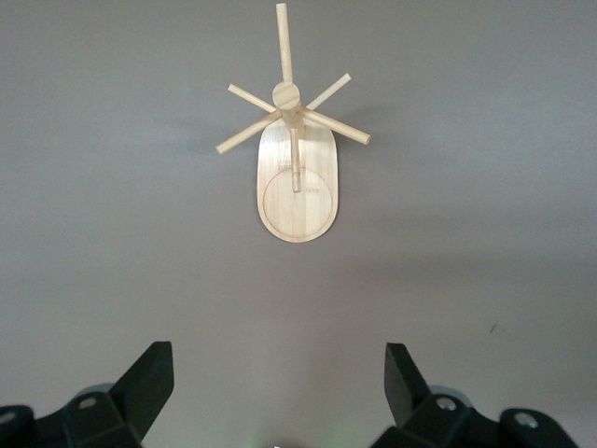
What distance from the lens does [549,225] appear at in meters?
0.624

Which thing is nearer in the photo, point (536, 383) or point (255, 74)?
point (255, 74)

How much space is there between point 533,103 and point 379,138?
0.853ft

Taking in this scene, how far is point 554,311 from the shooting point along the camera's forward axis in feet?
2.120

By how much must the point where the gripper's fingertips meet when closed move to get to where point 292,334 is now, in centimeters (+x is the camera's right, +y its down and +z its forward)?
(-0.6, 13.4, 50.3)

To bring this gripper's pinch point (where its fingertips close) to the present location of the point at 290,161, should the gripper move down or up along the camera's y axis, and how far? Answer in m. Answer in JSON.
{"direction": "up", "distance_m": 0.173}

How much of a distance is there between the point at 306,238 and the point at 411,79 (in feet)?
1.042

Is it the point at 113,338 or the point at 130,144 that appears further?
the point at 113,338

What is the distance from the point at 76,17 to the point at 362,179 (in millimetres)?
548

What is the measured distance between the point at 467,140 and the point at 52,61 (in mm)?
714

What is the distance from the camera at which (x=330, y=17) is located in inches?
23.03

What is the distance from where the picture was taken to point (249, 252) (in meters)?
0.646

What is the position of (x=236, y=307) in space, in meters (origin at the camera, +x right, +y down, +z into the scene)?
(-0.119, 0.146, 0.662)

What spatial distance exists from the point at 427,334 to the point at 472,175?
0.296 m

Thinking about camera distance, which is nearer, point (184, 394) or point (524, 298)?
point (524, 298)

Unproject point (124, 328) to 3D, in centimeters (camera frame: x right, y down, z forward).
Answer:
(-33.2, 18.8, 67.5)

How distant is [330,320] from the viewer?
66.1cm

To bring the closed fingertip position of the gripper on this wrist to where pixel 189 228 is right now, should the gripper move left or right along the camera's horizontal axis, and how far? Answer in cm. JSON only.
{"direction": "left", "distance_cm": 18.8}

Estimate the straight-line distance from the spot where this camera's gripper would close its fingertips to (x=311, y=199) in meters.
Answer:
0.468

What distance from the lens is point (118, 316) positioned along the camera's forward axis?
0.672 metres

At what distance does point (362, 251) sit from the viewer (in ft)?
2.098

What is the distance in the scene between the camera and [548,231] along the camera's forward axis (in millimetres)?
625

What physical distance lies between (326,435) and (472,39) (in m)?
0.755

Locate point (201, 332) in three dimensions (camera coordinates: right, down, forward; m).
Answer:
(-0.185, 0.195, 0.672)

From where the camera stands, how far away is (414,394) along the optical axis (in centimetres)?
11.5
